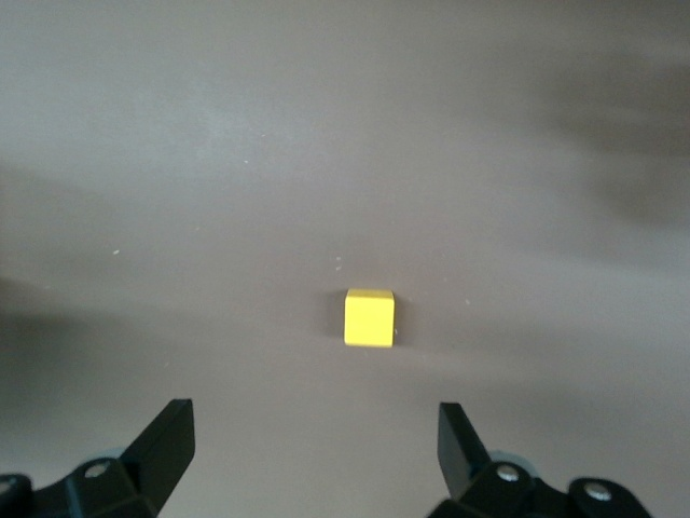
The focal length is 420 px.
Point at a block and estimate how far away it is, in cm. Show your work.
Location: (370, 308)
Edge pixels: (368, 345), (370, 290)
Apparent span = √((370 − 368)² + (345 − 290)²) = 55 px
Physical span ≈ 5.7 cm
Distance = focal length × physical span / apparent span = 420 × 5.7 / 55 = 43.5 cm
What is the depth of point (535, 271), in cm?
45.1
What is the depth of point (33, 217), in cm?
49.8
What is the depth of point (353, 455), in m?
0.49
